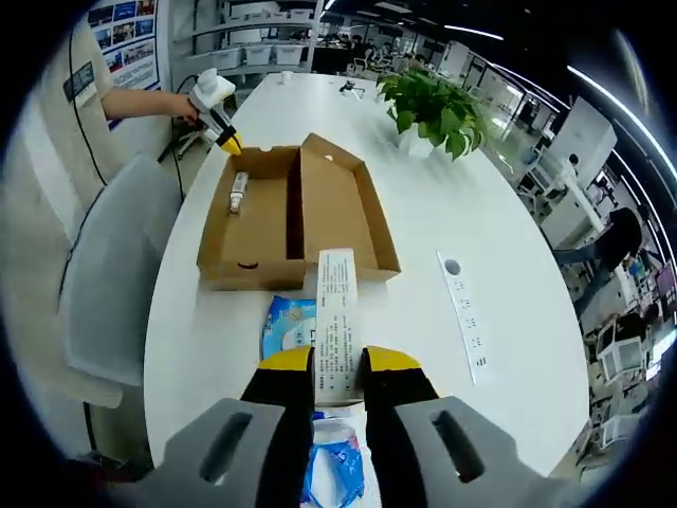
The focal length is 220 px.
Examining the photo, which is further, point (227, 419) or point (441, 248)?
point (441, 248)

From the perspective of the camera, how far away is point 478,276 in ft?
1.424

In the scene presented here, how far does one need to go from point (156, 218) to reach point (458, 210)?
2.484 feet

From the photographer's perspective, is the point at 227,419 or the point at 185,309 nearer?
the point at 227,419

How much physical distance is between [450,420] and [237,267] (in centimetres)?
28.5

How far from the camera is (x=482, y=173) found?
0.748 meters

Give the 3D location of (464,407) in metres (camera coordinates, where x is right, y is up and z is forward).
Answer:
(0.040, -0.051, 0.050)

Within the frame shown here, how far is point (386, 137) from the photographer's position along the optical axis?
28.87 inches

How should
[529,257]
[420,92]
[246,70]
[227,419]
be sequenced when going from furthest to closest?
[246,70] > [529,257] > [420,92] > [227,419]

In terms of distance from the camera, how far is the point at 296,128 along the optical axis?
2.201 feet

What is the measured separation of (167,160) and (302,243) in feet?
7.659

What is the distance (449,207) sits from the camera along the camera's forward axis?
55.2cm

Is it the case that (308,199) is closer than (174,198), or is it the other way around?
(308,199)

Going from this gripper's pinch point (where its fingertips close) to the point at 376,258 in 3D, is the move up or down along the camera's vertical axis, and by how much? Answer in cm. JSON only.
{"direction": "up", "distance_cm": 4.0}

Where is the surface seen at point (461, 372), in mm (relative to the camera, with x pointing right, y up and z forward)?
(216, -216, 308)

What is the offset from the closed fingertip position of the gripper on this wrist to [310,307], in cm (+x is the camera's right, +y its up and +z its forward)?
(-5.2, -2.4, 17.5)

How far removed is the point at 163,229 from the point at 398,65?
6543mm

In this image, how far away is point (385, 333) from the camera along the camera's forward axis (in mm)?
335

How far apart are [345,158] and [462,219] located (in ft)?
1.148

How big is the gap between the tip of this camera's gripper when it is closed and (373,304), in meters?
0.242

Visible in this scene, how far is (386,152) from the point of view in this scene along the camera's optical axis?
658 mm

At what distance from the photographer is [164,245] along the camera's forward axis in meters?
0.377

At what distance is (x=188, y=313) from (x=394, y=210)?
47.1 cm

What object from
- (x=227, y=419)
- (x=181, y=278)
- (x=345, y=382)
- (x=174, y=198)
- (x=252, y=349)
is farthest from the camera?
(x=174, y=198)

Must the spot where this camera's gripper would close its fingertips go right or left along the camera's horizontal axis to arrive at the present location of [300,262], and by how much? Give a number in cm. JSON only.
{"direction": "left", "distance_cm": 6.1}

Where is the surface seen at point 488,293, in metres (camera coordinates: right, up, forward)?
(0.332, -0.097, 0.411)

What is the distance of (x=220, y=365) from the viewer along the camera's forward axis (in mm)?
262
